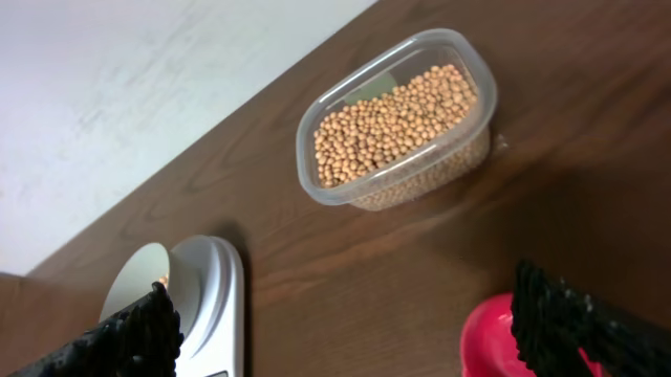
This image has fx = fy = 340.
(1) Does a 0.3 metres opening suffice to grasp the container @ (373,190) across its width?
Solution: yes
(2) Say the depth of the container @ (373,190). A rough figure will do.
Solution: 0.24 metres
